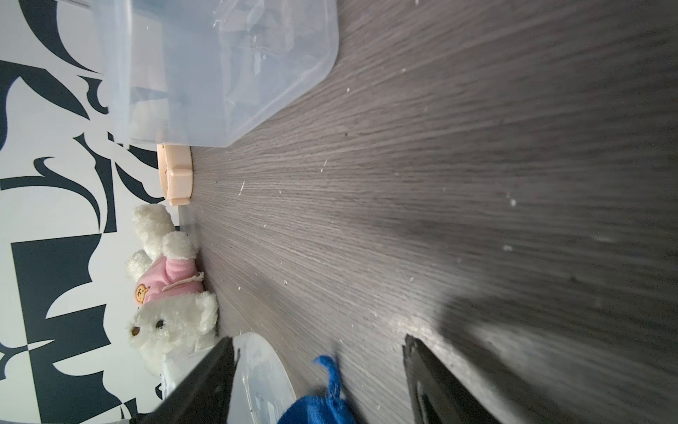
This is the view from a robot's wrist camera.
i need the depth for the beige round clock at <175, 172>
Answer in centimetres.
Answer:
Roughly 41.6cm from the viewpoint.
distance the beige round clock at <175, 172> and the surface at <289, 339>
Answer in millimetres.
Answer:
Somewhere around 357mm.
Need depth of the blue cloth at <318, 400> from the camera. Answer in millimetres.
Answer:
166mm, roughly.
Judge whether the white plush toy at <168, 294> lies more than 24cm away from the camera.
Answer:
yes
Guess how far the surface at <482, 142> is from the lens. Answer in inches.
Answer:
That's 3.2in.
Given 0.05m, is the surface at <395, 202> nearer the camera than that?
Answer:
no
